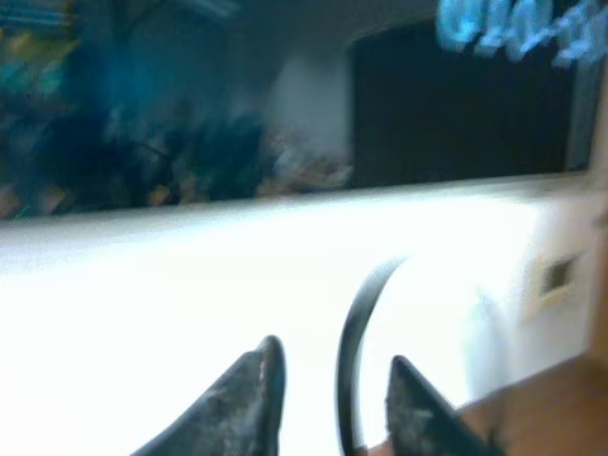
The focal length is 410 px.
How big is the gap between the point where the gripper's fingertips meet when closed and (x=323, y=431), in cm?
55.5

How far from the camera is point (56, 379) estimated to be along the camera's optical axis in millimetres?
421

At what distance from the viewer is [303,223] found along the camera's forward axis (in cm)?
51.1

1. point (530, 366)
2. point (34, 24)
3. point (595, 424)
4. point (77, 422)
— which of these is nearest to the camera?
point (77, 422)

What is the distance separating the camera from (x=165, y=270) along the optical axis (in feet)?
1.466

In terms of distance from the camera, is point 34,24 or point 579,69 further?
point 579,69

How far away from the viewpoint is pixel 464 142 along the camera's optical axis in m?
0.765

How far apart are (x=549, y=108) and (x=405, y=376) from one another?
0.930 meters

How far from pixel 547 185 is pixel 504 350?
13.02 inches

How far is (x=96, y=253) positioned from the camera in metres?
0.417

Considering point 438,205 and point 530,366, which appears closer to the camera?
point 438,205

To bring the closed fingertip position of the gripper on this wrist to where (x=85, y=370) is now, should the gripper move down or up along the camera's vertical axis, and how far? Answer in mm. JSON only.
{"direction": "down", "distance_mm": 111}

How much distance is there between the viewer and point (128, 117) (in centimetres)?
60.7

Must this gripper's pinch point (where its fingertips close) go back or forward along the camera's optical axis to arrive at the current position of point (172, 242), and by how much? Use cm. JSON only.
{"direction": "forward", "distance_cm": 35.1}

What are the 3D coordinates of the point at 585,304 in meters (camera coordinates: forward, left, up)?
(0.834, -0.604, -0.164)

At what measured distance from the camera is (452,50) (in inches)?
28.24

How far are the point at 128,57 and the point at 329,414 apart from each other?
58.0cm

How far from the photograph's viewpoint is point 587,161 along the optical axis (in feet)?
2.777

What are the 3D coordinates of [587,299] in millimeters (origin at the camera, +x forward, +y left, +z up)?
(832, -605, -153)

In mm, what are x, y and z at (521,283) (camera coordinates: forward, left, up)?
(722, -397, -101)

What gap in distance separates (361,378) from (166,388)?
273 mm

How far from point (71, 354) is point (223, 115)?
15.24 inches

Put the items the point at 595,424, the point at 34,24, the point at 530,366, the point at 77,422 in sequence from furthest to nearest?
the point at 530,366 → the point at 595,424 → the point at 34,24 → the point at 77,422

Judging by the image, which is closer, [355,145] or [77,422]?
[77,422]

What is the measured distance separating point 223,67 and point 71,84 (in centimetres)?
20.6

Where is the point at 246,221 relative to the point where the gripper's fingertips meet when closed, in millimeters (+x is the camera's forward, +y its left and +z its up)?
(385, 71, 42)

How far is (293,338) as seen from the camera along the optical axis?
0.533 m
